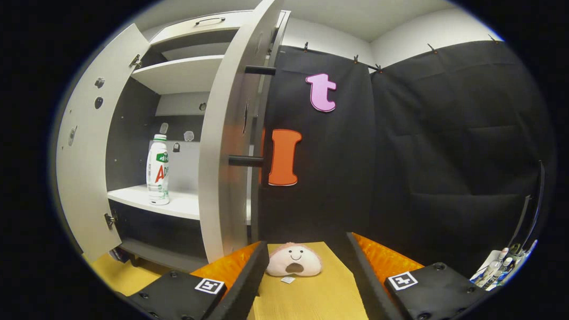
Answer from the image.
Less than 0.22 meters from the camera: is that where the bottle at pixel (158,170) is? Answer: No.
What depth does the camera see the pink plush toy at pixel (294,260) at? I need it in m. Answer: 0.54 meters.
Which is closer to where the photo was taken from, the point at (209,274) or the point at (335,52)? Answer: The point at (209,274).
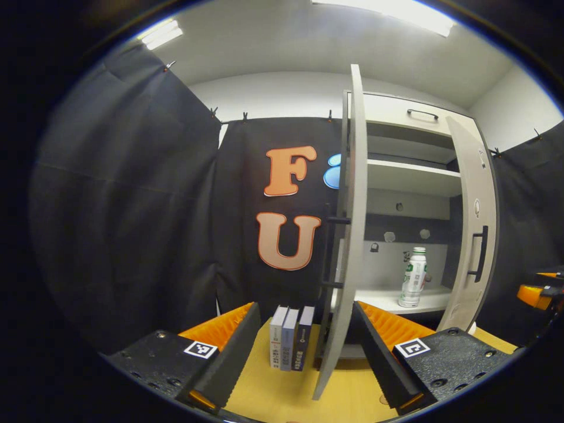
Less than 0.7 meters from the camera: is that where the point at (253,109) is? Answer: No.
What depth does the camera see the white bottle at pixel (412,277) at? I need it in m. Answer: 0.40 meters.
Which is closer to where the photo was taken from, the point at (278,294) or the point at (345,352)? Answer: The point at (345,352).
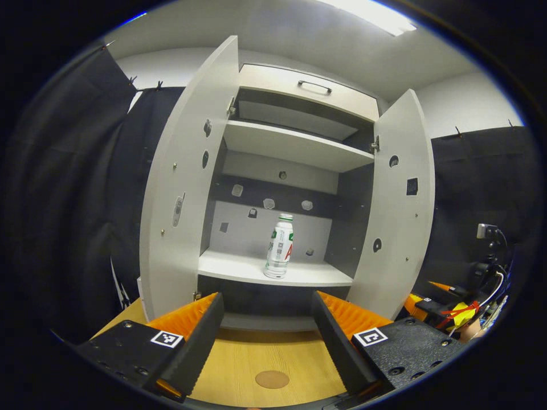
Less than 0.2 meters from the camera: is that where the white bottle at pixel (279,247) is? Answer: No.
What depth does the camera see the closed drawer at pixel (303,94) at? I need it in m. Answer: 0.50 meters.
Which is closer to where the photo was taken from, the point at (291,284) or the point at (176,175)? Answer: The point at (176,175).
